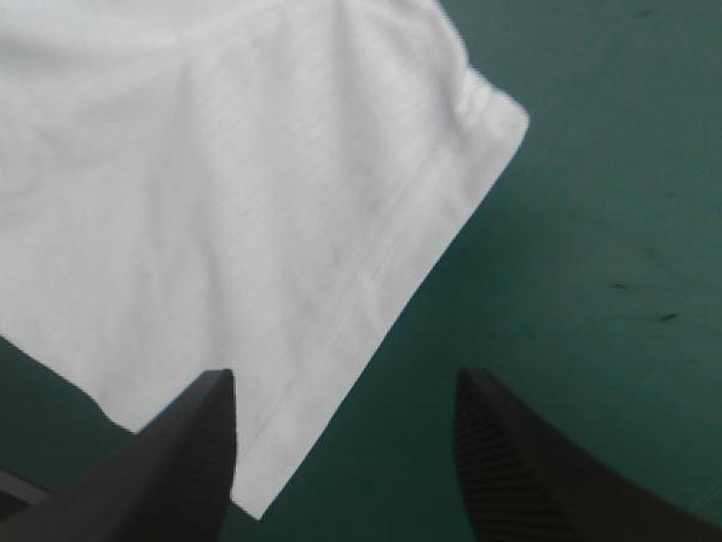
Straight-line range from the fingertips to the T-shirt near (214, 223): 113 mm.
